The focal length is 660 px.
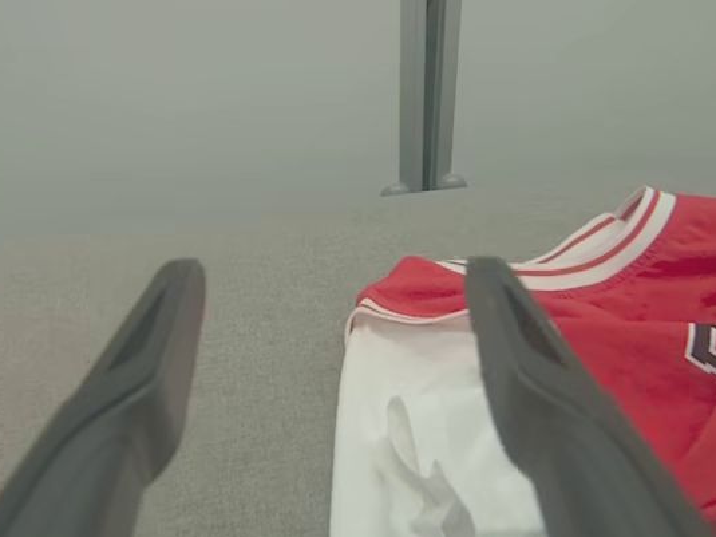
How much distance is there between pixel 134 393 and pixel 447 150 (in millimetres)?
770

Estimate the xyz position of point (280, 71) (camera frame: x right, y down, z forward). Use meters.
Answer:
(-0.087, -0.220, 0.721)

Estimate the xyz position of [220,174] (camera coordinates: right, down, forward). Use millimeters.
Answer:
(-163, -111, 769)

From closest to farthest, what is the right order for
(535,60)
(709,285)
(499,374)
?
(499,374)
(709,285)
(535,60)

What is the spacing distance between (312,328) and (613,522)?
268 millimetres

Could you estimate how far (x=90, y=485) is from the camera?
65 mm

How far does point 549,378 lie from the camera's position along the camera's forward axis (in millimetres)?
81

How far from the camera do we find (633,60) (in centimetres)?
78.7

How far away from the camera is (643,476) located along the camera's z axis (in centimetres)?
6.9

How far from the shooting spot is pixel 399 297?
29.9 cm

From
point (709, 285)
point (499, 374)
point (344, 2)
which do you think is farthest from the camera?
point (344, 2)

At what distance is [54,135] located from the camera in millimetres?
713

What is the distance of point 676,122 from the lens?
83.8cm

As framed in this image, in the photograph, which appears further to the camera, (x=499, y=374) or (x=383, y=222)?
(x=383, y=222)

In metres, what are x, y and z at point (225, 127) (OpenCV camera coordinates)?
(-0.152, -0.161, 0.742)

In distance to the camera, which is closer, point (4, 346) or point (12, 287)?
point (4, 346)

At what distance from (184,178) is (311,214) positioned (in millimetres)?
358

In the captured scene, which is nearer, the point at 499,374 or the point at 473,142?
the point at 499,374

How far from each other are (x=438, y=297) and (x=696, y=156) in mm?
695

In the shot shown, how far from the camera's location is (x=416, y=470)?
219 mm

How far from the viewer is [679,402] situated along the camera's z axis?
261mm

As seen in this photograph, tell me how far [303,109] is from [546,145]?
31.5cm

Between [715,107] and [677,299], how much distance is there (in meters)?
0.647
